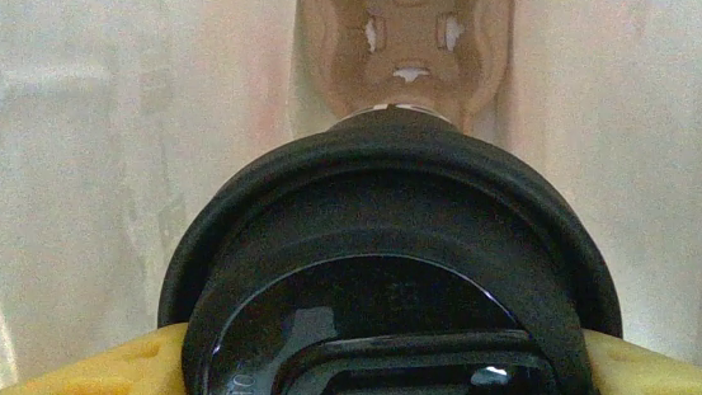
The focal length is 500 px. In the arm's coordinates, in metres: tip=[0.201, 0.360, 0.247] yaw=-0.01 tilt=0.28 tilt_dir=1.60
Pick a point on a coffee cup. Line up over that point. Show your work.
Coffee cup: at (395, 294)
Where the gripper would land: (386, 357)
Gap right in the picture ≈ 0.002 m
Gap up in the picture ≈ 0.020 m
Picture right, in the arm's axes = (cos(yaw), sin(yaw)) = (cos(-0.01), sin(-0.01)) = (1.000, -0.010)
Picture up, in the arm's axes = (-sin(yaw), cos(yaw)) = (0.010, 1.000)
Move = gap right × picture right + gap up × picture up = 0.002 × (1.000, -0.010) + 0.020 × (0.010, 1.000) = (0.002, 0.020) m
Target = tip + move = (0.201, 0.360) + (0.002, 0.020) = (0.203, 0.380) m
Length of the move = √(0.002² + 0.020²) = 0.02010 m
Lined up already (within 0.02 m)? 0.02010 ≥ 0.02, so no
